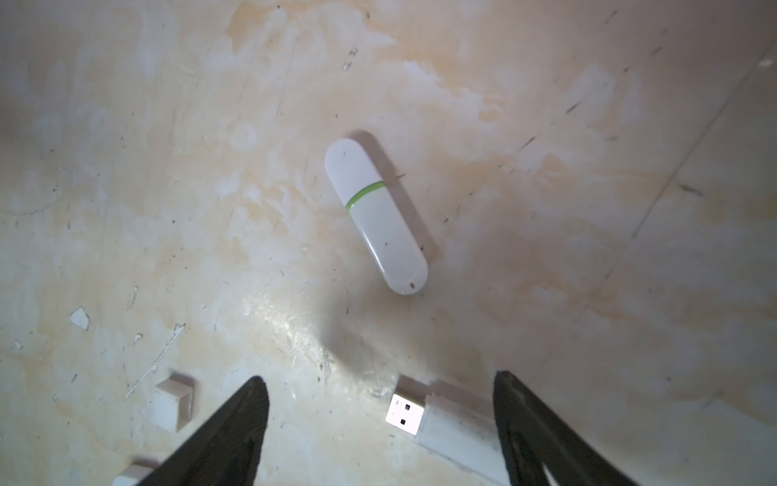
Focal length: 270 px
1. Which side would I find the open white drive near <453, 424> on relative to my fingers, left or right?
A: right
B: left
A
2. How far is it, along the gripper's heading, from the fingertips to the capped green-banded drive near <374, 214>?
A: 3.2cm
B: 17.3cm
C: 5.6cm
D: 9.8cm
A
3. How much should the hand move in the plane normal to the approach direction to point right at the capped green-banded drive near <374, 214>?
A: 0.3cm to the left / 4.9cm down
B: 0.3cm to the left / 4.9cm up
B
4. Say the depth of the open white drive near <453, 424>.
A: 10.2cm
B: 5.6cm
A
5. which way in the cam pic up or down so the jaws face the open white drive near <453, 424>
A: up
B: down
B
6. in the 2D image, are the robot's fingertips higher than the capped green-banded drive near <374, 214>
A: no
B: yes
A
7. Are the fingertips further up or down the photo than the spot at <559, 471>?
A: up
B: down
A
